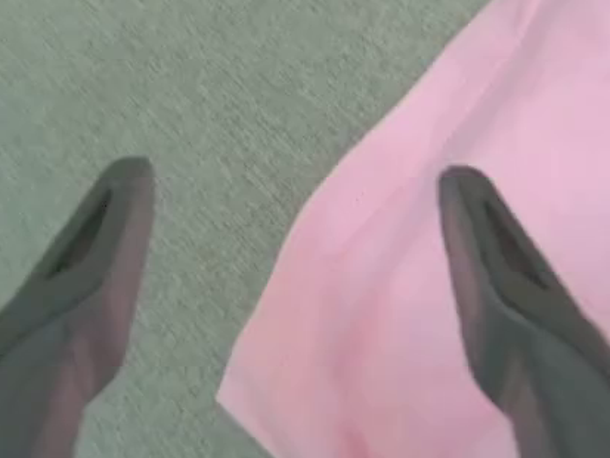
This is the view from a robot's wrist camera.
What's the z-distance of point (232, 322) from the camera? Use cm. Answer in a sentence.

It's roughly 20.1 centimeters from the lens.

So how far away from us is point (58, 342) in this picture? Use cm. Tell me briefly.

Looks like 7.6 centimeters.

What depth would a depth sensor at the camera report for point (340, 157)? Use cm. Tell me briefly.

Depth: 19.6 centimeters.

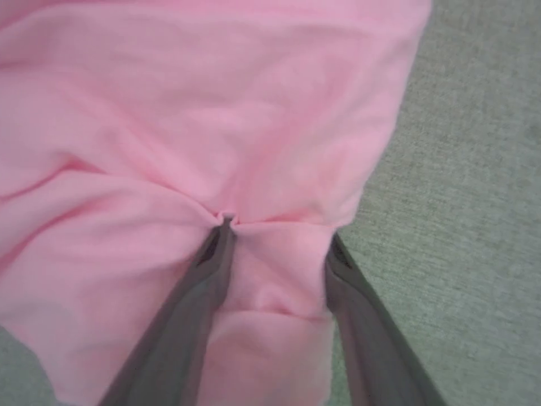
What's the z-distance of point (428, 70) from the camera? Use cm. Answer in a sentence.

It's roughly 10.0 centimeters from the lens.

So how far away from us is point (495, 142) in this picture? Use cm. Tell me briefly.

Looks like 9.9 centimeters.

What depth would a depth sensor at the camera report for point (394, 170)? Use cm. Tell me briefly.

Depth: 10.0 centimeters.

